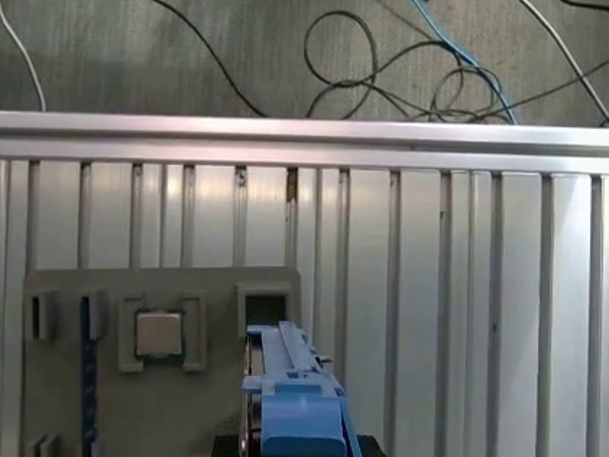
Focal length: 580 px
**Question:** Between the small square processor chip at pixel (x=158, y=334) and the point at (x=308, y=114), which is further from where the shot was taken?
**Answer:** The point at (x=308, y=114) sits farther back.

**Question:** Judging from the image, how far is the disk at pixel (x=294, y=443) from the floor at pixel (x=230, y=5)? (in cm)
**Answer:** Close to 131.4 centimeters.

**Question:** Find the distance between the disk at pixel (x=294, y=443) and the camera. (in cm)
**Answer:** Maybe 12.0 centimeters.

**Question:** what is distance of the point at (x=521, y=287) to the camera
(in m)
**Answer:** The camera is 0.463 meters from the point at (x=521, y=287).

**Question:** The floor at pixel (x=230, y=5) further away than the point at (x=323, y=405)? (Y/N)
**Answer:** Y

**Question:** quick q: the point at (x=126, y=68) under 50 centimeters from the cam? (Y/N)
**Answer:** N

